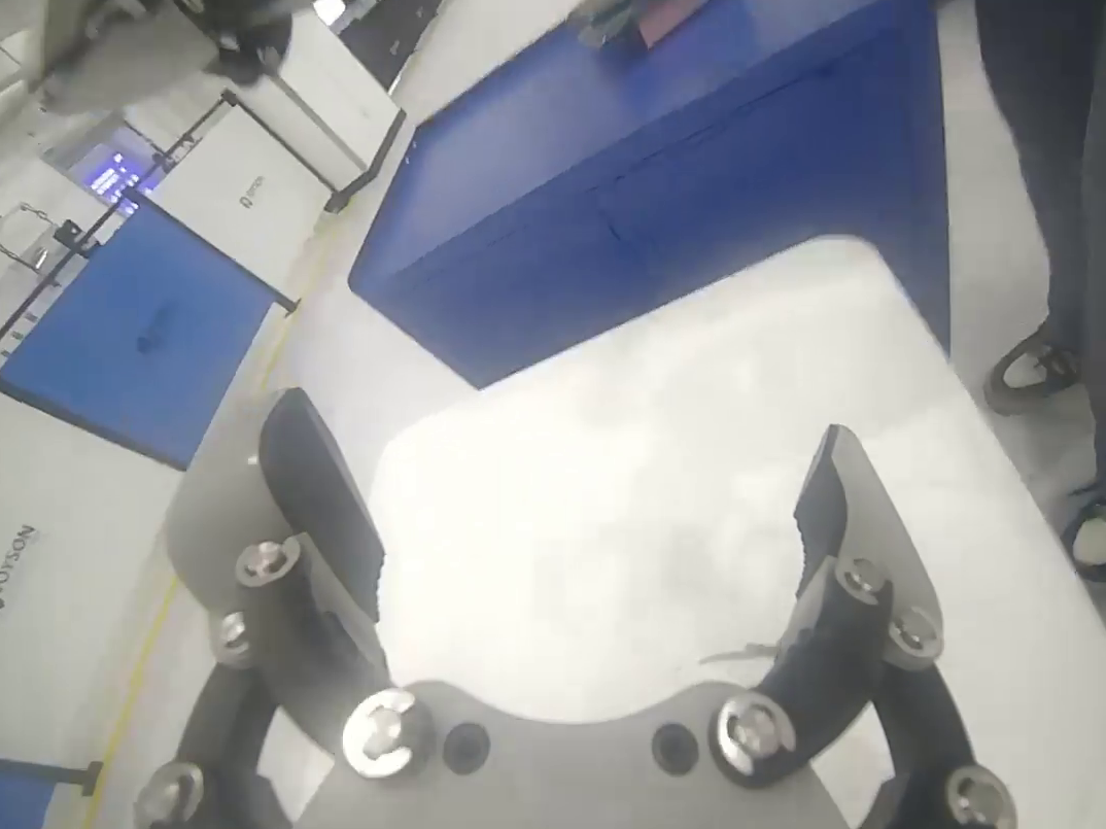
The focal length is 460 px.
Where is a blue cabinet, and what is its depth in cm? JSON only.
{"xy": [660, 132], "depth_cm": 40.2}
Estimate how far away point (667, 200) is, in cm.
44.9
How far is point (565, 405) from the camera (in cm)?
50.8
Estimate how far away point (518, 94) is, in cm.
59.8
